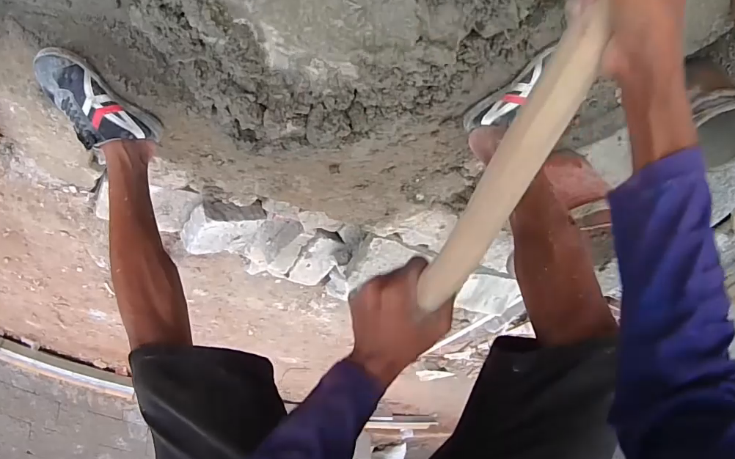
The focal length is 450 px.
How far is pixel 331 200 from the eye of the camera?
3.222 feet

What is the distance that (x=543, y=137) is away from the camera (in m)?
0.310

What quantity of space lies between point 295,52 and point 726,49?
101.7cm

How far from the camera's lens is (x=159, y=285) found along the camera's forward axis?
567 millimetres

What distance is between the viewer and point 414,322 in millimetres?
395

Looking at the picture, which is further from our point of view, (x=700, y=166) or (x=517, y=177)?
(x=517, y=177)

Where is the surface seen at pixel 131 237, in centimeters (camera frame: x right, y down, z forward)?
(-33.0, 2.0, 57.5)

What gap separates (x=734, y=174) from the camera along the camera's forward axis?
0.868 meters

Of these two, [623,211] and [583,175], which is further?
[583,175]

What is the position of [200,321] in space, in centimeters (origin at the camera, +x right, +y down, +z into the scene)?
(-77.0, 44.6, 197.9)

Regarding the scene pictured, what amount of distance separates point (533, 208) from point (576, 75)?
1.048 feet

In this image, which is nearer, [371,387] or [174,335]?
[371,387]

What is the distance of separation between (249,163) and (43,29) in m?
0.476

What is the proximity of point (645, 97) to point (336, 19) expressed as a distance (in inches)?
18.24

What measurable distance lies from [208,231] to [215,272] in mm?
381

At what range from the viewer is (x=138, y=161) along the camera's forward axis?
0.677m

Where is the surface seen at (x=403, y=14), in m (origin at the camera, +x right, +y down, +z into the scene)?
(0.051, -0.297, 0.578)

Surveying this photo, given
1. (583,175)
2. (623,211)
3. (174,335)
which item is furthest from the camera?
(583,175)

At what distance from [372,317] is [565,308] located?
24.5cm

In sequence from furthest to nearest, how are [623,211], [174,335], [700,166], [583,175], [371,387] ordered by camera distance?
[583,175] → [174,335] → [371,387] → [623,211] → [700,166]

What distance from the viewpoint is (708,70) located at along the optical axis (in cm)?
79.5

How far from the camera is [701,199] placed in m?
0.237

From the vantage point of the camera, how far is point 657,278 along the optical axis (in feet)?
0.861
